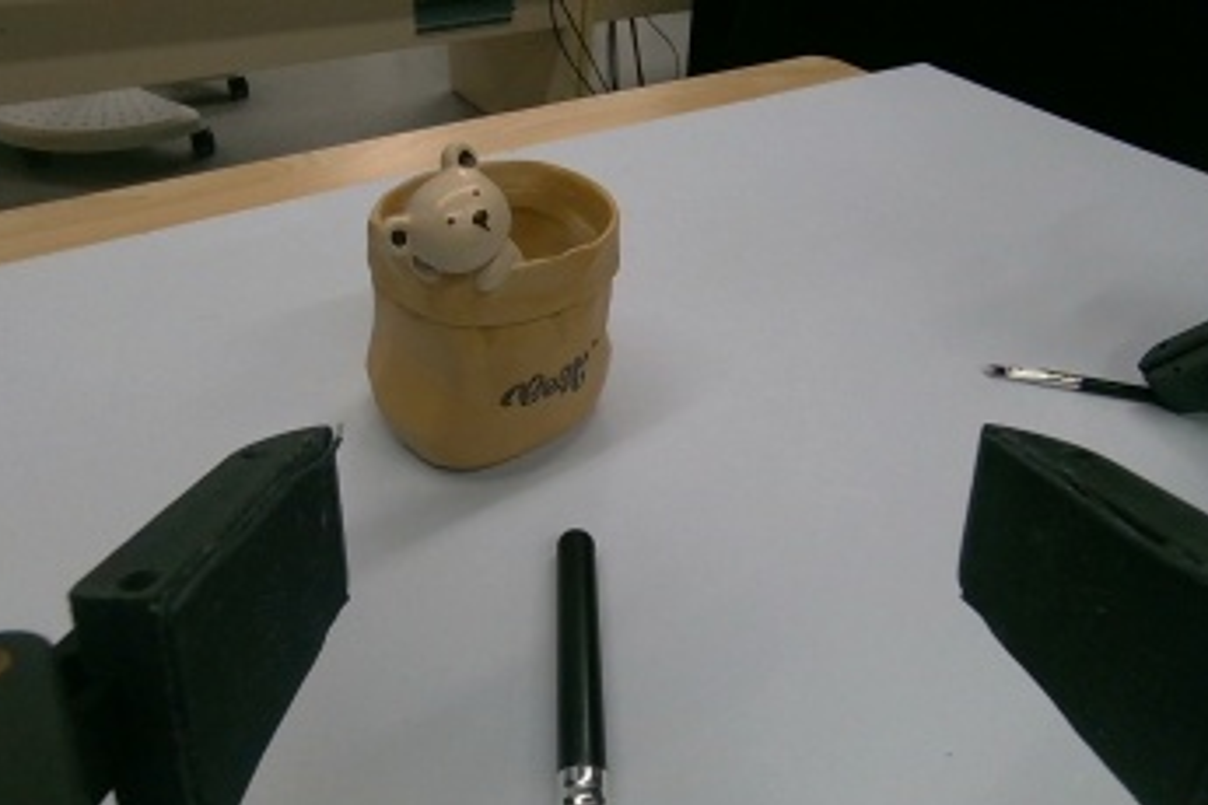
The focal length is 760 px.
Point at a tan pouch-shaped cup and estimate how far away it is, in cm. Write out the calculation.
Pixel: (488, 358)
Edge pixels: (376, 315), (607, 315)
Size in pixels = 607 − 376 = 231 px
Real size ≈ 7.3 cm
Depth = focal length × real size / size in pixels = 760 × 7.3 / 231 = 24.0 cm
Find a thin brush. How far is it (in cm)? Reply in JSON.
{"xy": [1041, 376], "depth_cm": 31.9}
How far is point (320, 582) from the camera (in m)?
0.090
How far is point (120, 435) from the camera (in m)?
0.262
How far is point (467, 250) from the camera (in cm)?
19.6
